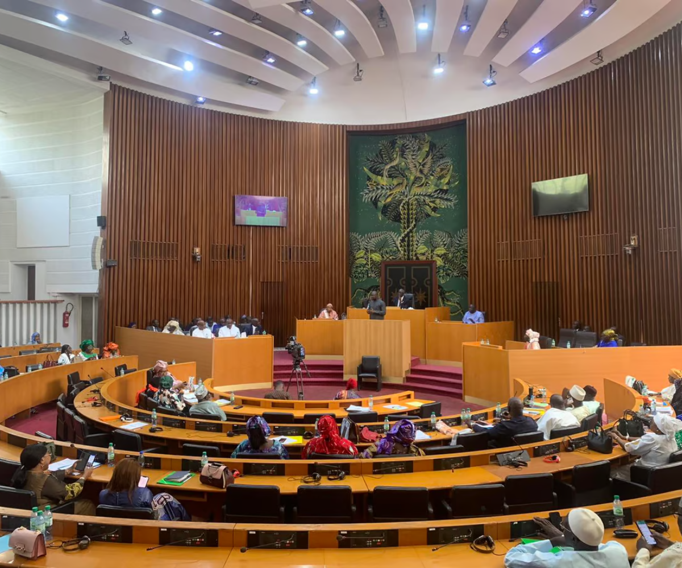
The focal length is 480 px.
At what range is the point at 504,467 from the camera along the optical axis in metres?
4.24

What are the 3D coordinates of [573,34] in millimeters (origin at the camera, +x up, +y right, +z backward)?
(6369, 5920, -12305)

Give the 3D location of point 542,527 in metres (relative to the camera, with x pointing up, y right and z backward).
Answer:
(-1.41, 1.17, -2.80)

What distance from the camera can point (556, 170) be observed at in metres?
13.0

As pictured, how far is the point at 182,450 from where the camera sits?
506 cm

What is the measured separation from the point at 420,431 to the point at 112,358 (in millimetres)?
7140

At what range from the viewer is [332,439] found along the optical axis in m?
4.43

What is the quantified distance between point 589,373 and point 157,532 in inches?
313

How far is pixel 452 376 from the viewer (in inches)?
419

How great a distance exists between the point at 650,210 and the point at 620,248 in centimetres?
109

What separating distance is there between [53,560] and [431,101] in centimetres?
1541

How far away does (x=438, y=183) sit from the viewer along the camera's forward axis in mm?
15656

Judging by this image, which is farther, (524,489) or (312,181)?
(312,181)

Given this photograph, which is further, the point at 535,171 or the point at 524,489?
the point at 535,171

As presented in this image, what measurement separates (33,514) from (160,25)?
11.3m

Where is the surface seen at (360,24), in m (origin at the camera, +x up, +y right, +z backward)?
(6.41, 0.48, -11.91)

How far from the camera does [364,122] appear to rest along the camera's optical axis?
16.0 m

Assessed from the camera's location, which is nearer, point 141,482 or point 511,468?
point 141,482

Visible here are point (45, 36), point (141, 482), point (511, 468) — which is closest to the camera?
point (141, 482)

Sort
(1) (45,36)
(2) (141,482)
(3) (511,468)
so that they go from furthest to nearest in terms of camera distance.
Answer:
(1) (45,36) → (3) (511,468) → (2) (141,482)

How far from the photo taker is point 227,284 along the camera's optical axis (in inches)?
583

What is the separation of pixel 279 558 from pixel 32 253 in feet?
49.6

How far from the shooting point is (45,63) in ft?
39.5
